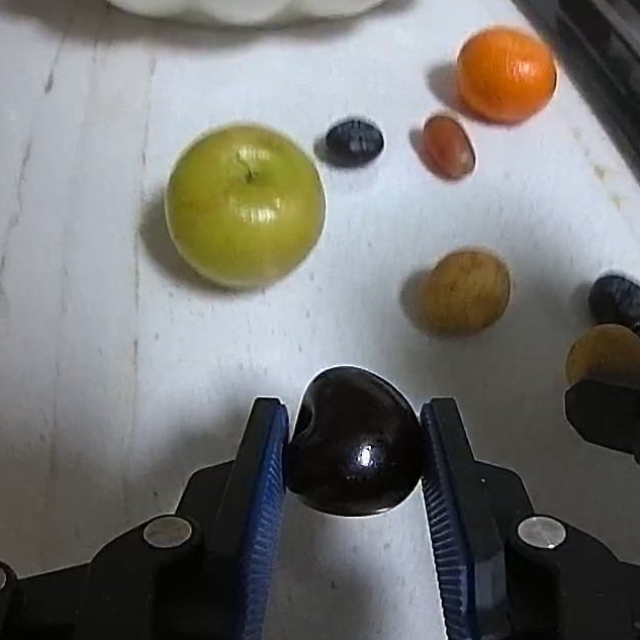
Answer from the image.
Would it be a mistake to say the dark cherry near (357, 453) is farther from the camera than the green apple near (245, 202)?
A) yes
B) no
A)
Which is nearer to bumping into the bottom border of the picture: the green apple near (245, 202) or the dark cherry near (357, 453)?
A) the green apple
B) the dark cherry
B)
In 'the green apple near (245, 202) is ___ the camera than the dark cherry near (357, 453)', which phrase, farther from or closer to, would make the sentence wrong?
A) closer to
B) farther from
A)
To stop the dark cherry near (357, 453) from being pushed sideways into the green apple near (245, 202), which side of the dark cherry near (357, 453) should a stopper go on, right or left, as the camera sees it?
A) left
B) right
A)
